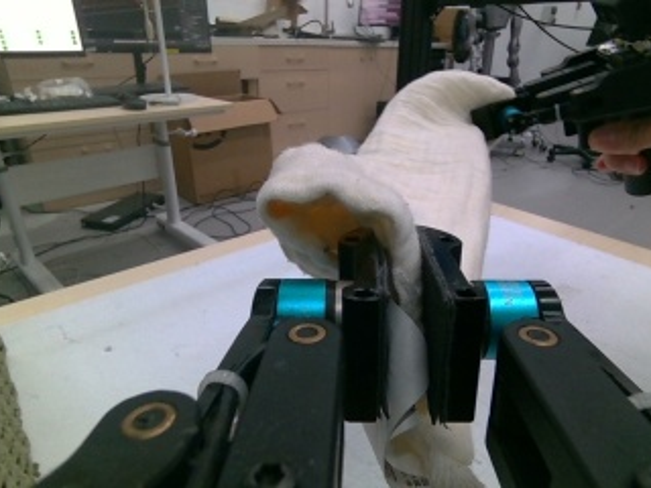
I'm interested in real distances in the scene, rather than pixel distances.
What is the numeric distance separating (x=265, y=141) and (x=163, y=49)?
3.452 ft

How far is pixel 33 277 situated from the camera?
1.661 meters

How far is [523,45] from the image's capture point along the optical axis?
4.057 metres

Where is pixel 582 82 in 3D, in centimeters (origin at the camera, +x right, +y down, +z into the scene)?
(16.7, -10.5, 27.5)

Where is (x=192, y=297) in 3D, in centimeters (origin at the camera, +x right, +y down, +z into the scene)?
(-13.0, 5.3, 44.1)

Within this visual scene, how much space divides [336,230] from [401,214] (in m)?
0.024

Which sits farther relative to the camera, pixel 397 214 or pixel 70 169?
pixel 70 169

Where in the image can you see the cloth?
(430,173)

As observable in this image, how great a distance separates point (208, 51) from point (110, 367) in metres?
1.816

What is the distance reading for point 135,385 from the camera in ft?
1.094

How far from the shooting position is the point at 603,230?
7.519ft

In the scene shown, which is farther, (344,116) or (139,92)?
(344,116)

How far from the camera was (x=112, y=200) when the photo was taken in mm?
2516

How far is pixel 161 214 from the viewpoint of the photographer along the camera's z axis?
2251 mm

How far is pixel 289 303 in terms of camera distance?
0.272 feet

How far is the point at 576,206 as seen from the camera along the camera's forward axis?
102.89 inches

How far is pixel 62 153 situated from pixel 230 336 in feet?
7.800

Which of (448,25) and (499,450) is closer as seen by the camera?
(499,450)
